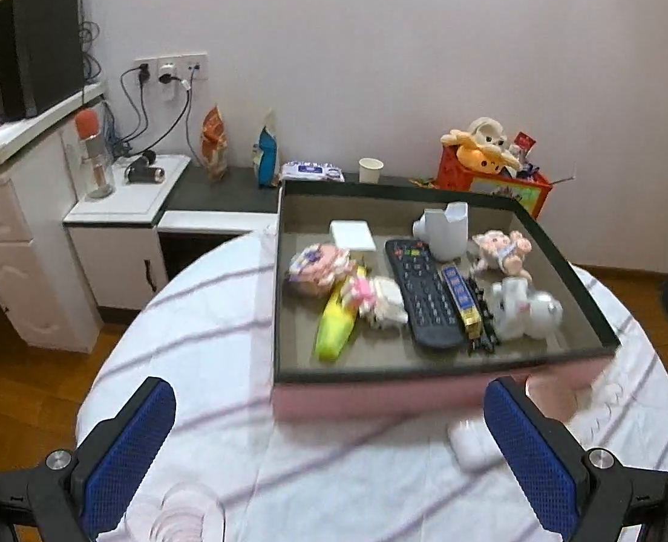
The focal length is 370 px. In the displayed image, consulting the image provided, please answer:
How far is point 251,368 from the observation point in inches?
10.59

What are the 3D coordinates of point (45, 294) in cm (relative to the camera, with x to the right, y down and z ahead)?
(-82.4, 6.6, 83.1)

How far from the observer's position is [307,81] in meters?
1.034

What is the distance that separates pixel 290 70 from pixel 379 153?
403 mm

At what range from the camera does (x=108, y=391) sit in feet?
0.767

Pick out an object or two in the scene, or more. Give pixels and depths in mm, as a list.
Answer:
- blue-and-gold pack [459,292]: 317 mm
- doll [504,251]: 347 mm
- white earbud case [471,449]: 218 mm
- pastel block toy [320,264]: 313 mm
- white cup [447,231]: 361 mm
- white plush [520,307]: 287 mm

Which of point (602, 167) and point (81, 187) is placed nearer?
point (81, 187)

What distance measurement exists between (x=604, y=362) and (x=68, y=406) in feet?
4.131

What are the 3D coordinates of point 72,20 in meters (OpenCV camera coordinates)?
(-0.761, -0.740, 0.699)

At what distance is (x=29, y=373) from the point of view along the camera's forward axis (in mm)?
917

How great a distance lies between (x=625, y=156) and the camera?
1.180 metres

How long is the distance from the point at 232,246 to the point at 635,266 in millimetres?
2199

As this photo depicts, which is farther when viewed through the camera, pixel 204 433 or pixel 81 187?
pixel 81 187

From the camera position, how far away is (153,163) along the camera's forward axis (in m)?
1.088

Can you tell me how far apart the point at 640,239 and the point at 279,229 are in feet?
6.723

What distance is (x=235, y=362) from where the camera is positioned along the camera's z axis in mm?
271

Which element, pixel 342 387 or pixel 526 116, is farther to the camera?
pixel 526 116

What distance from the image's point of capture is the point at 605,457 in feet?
0.205
